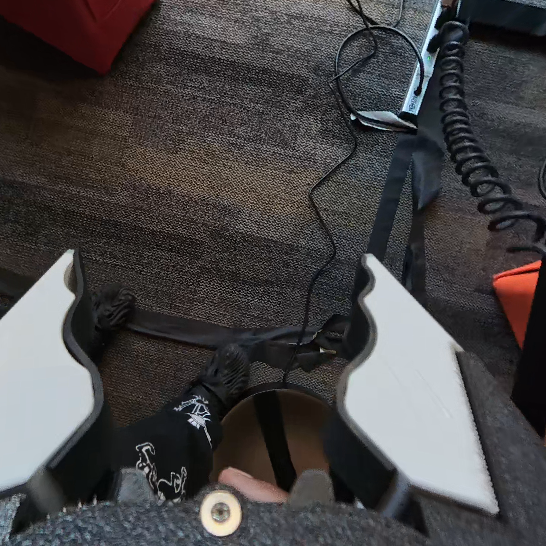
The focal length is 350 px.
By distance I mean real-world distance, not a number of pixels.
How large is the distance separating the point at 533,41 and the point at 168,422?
133.0 cm

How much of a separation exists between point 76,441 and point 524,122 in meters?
1.302

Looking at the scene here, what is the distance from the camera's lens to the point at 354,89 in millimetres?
1029

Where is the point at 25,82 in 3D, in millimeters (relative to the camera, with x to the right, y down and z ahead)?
(-696, -530, 909)

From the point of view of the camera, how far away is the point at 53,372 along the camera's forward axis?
0.071 metres

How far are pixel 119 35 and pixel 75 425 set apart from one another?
1.104 m

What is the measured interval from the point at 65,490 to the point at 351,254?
38.19 inches

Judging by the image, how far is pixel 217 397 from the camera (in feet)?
2.868

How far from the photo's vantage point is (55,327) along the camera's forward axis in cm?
8.4

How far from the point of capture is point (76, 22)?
75.7 centimetres

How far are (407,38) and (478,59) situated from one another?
0.219m

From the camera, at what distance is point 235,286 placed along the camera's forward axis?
0.949 metres

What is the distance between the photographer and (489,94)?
1076 millimetres

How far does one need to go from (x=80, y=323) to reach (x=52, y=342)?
1.7 centimetres

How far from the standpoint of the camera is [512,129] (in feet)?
3.533

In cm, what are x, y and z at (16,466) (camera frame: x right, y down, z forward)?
(-4.5, 3.4, 5.4)

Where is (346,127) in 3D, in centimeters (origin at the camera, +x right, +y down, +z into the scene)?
(18.1, -38.8, 101.9)

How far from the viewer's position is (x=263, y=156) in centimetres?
98.5
